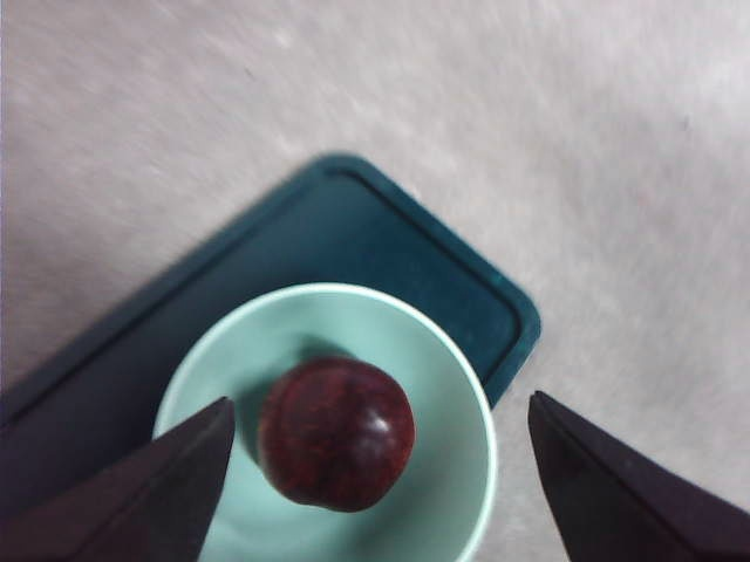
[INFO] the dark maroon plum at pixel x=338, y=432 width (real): 6.0 cm
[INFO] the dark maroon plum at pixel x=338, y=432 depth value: 19.2 cm
